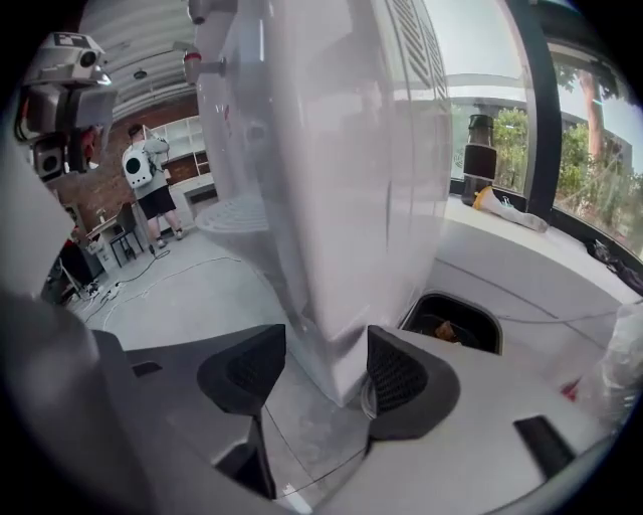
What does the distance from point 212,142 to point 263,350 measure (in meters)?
0.298

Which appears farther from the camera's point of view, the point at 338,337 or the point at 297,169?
the point at 338,337

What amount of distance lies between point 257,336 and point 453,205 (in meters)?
0.505

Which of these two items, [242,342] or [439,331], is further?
[439,331]

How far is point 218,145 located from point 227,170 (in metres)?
0.046

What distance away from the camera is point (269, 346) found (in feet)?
0.239

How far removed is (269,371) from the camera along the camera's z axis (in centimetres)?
7.5

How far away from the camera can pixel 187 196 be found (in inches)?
80.54

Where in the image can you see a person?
[152, 172]

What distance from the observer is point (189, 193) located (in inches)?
79.83

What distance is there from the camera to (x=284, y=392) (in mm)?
243

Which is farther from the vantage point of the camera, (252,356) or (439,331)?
(439,331)

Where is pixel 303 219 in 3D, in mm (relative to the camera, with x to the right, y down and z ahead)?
(-7, -13, 56)

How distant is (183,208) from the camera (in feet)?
6.357

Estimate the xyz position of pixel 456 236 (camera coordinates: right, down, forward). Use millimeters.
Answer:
(255, -32, 235)

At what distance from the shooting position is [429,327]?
0.932 ft

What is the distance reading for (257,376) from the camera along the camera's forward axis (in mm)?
64
